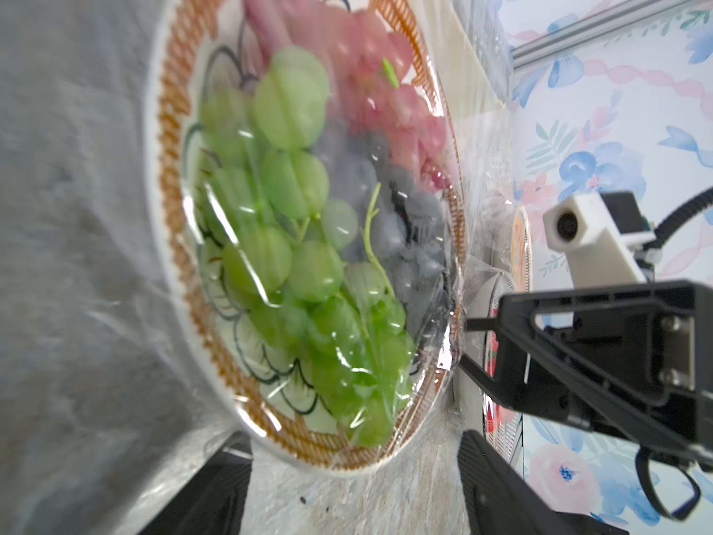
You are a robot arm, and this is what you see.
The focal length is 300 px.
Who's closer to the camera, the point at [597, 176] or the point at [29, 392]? The point at [29, 392]
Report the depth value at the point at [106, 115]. Roughly 8 cm
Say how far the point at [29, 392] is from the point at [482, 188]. Roughly 45 cm
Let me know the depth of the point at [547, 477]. Roughly 64 cm
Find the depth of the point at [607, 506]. Roughly 58 cm
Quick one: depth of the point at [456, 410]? Roughly 29 cm
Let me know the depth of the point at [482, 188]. Roughly 42 cm
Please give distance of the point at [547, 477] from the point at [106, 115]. Roughly 87 cm
